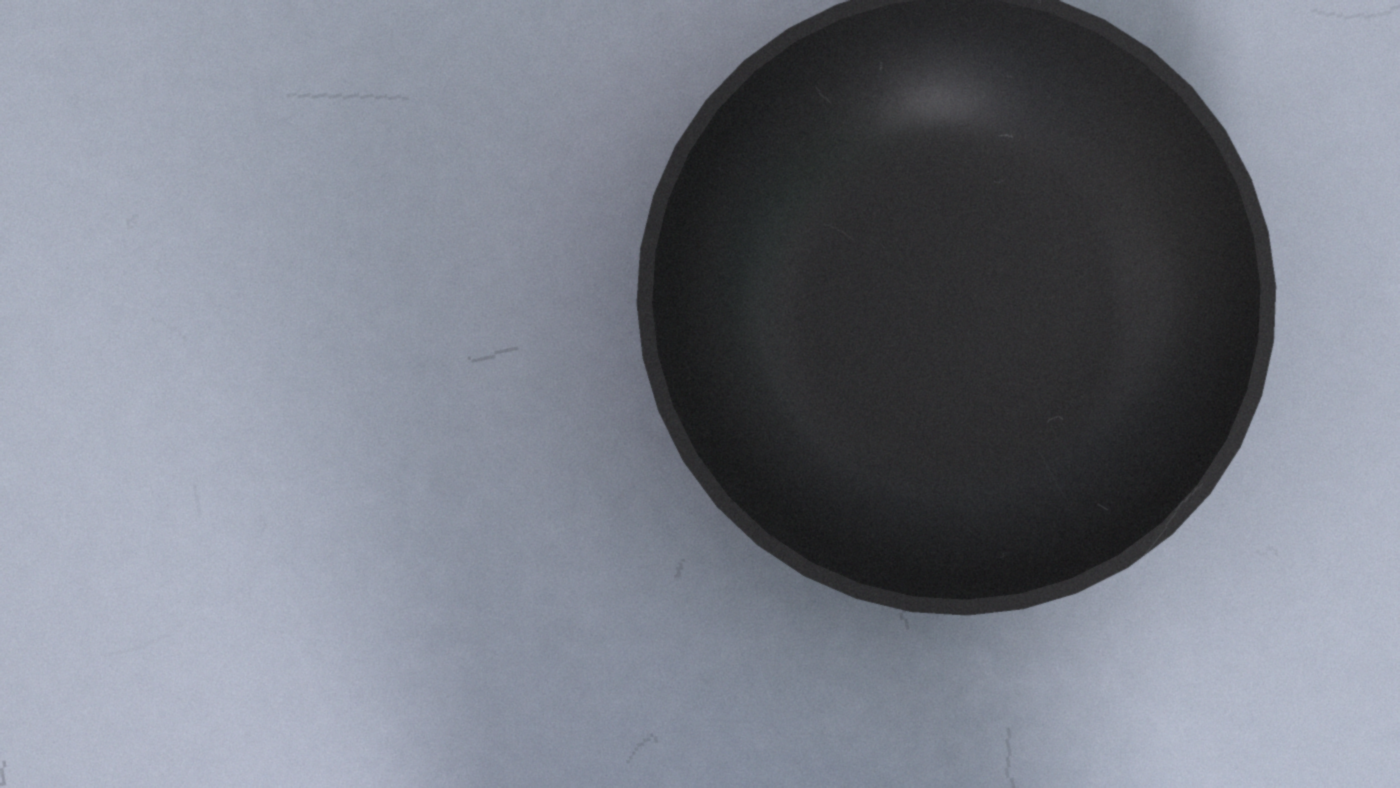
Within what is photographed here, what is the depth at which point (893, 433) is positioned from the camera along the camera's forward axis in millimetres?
526

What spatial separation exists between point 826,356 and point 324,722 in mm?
124

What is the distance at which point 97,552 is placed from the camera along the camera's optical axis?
53.0cm

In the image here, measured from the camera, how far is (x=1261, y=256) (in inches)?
19.88

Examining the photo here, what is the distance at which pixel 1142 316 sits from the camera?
525 millimetres

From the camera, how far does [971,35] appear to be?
20.41 inches

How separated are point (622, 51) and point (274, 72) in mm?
71

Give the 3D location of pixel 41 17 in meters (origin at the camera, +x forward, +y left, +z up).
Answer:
(0.541, 0.135, 0.077)

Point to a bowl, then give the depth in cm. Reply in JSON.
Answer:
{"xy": [956, 301], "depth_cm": 52.9}

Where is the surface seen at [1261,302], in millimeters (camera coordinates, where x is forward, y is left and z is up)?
(504, -107, 17)

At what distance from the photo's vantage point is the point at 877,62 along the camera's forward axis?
52.2 cm

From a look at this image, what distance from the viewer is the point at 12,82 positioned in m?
0.540

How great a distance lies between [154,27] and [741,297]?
133 mm

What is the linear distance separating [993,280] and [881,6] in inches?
2.37

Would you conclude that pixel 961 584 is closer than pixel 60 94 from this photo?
Yes

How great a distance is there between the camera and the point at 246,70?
0.540 metres
